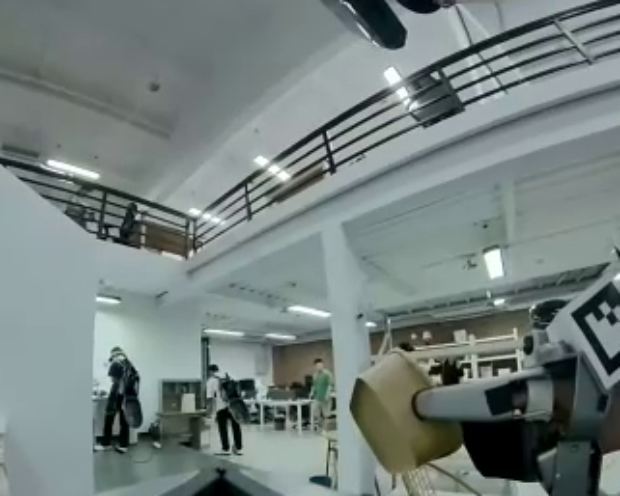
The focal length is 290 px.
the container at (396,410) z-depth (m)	0.23
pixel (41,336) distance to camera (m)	1.19
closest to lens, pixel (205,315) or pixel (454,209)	pixel (454,209)
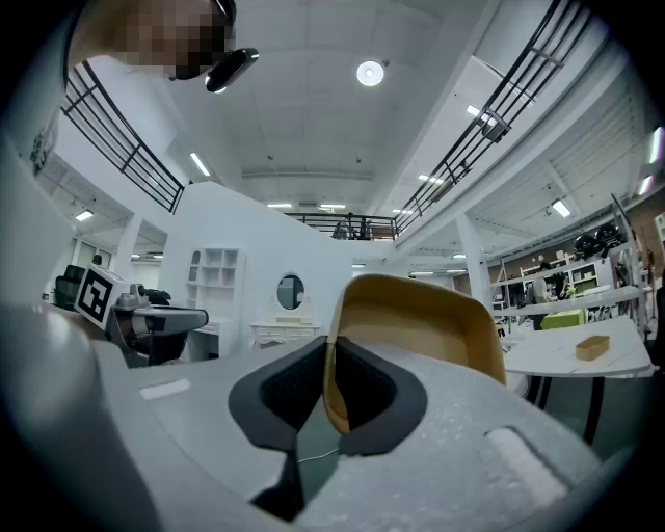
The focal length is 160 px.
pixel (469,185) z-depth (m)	1.77
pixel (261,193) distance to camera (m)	6.53
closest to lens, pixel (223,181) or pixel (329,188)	pixel (223,181)
